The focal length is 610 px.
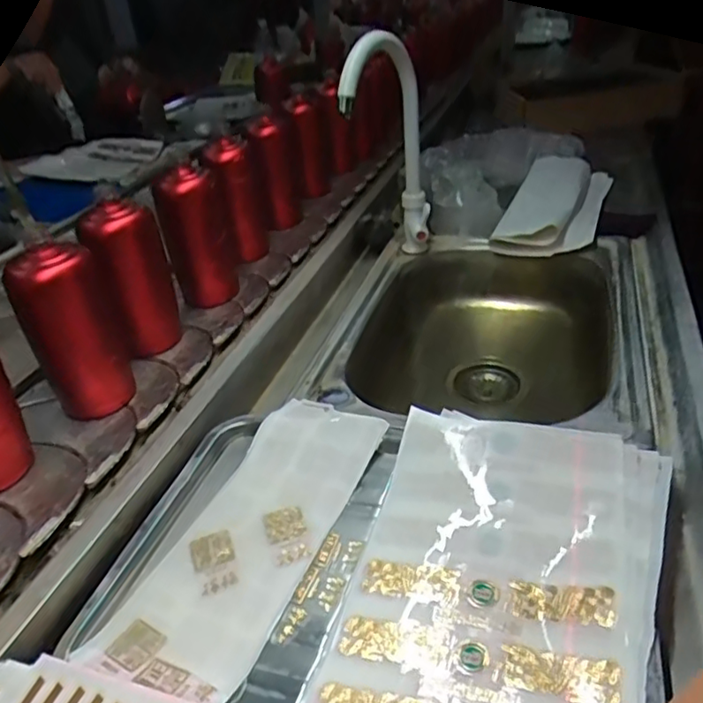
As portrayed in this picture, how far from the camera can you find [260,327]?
2.356 ft

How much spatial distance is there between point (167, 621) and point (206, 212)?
0.477 meters

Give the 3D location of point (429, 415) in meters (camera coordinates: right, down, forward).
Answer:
(0.074, 0.061, 0.580)

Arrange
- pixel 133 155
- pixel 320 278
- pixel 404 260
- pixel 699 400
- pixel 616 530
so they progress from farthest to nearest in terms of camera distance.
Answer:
pixel 133 155 → pixel 404 260 → pixel 320 278 → pixel 699 400 → pixel 616 530

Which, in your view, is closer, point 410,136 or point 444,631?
point 444,631

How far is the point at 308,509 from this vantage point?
52.6 cm

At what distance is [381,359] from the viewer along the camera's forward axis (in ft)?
3.418

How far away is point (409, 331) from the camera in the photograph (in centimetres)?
101.3

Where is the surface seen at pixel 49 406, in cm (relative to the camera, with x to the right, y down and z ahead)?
(-31.5, 5.8, 64.0)

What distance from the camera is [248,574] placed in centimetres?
47.6

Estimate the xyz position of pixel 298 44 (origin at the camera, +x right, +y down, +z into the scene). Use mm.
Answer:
(-165, -946, 1891)

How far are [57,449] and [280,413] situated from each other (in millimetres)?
215

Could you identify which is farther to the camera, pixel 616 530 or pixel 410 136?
pixel 410 136

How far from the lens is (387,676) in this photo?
15.58 inches

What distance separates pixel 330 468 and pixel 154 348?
286 mm

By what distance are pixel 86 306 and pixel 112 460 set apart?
0.496 ft

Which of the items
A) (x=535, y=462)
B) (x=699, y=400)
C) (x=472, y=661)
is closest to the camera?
(x=472, y=661)

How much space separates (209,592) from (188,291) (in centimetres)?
45.2

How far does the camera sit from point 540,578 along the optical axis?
1.451 ft

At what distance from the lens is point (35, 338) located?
0.580 metres

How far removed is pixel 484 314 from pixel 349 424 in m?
0.385

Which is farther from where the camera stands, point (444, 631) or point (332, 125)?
point (332, 125)

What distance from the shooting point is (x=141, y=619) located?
0.450m
